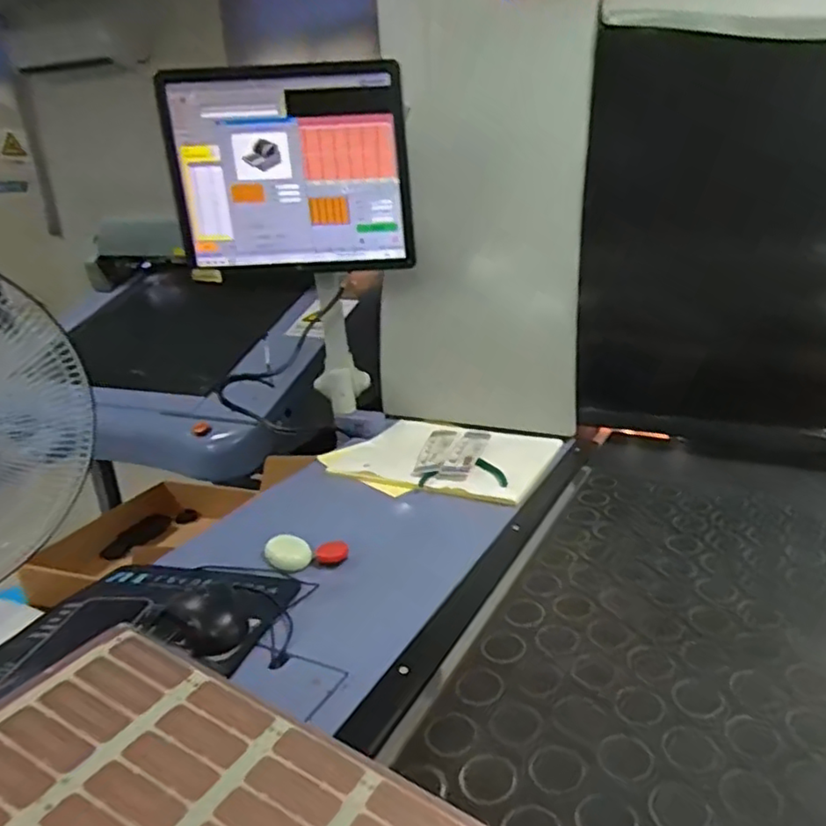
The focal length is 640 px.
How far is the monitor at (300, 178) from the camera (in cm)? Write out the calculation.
Opposite edges: (168, 165), (408, 165)
Actual size ≈ 38.7 cm
Apparent size = 408 - 168 = 240 px
Distance = focal length · actual size / apparent size = 640 · 38.7 / 240 = 103.2 cm
